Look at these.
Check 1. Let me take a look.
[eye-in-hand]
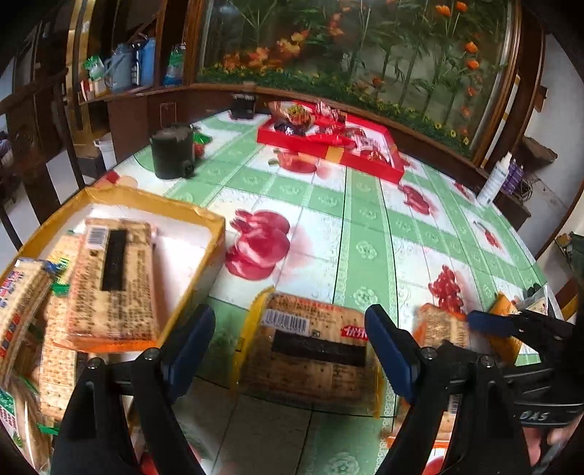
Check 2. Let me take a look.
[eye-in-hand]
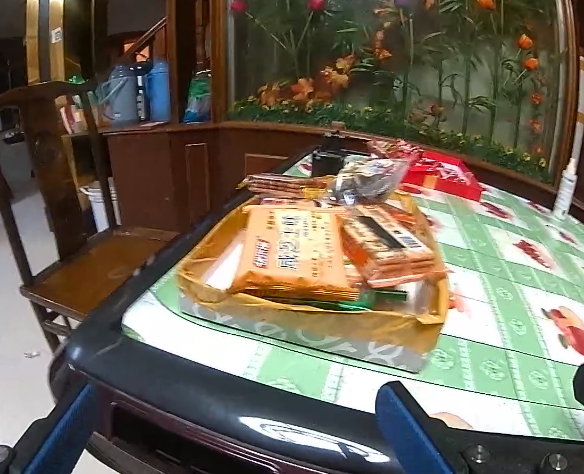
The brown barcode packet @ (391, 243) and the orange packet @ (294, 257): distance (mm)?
77

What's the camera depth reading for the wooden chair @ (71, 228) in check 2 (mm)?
771

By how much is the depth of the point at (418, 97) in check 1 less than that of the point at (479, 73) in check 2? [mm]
377

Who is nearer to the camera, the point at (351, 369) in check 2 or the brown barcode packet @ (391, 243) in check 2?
point at (351, 369) in check 2

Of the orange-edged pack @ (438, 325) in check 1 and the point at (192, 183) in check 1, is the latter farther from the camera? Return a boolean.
true

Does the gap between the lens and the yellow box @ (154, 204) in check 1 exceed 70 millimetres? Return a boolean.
true

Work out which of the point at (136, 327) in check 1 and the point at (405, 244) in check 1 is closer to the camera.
point at (136, 327) in check 1

